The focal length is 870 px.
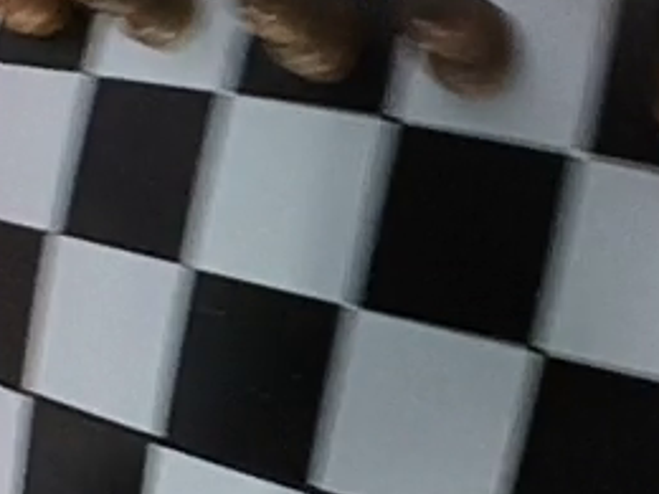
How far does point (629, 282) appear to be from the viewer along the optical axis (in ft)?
0.423

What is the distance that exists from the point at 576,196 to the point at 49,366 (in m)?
0.104

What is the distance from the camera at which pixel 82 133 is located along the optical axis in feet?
0.544

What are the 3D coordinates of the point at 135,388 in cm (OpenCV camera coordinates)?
(-3.6, 2.6, 15.8)

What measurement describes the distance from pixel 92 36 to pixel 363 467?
0.098 meters

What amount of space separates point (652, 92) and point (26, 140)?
12.0 cm

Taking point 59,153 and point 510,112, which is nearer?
point 510,112

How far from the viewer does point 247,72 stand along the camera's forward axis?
154 mm

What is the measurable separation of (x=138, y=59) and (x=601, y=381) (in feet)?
0.337

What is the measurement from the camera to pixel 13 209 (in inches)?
6.73

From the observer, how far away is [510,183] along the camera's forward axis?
0.447 feet

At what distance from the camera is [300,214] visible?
148mm

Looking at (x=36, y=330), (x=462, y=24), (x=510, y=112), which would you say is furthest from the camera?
(x=36, y=330)

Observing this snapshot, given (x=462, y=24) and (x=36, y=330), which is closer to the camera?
(x=462, y=24)

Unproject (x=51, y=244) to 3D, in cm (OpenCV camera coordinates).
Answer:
(-5.5, -0.1, 16.7)

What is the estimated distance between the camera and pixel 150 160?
0.524ft

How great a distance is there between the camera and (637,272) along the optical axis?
0.422 ft

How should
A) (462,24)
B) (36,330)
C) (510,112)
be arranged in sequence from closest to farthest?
1. (462,24)
2. (510,112)
3. (36,330)

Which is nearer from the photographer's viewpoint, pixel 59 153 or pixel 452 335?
pixel 452 335

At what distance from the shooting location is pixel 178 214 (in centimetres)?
15.7

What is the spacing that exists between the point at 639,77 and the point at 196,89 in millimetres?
78

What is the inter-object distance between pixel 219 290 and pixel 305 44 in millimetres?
46

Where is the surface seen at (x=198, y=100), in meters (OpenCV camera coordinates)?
(-0.024, -0.027, 0.157)
